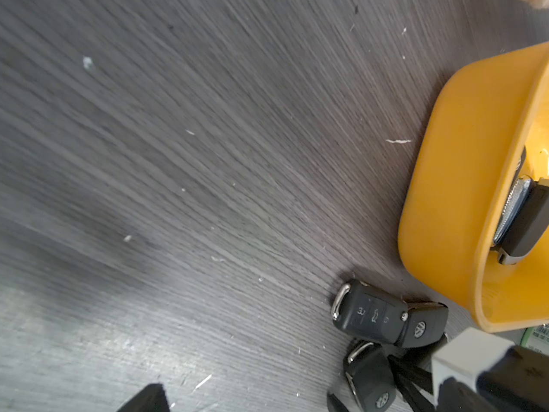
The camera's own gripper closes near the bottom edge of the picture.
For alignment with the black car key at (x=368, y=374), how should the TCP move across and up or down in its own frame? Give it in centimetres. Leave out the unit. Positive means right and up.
+5.0, -8.9
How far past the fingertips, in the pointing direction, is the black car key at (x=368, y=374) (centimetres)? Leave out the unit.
8.3
